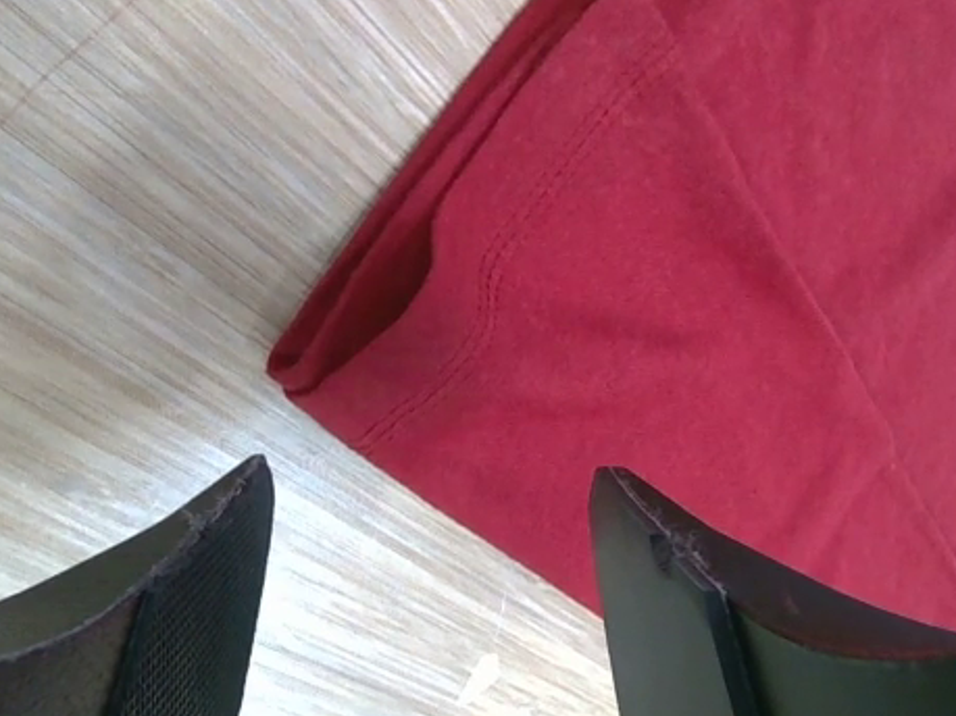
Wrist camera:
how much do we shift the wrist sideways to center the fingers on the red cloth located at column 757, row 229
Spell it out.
Right by ninety-six millimetres
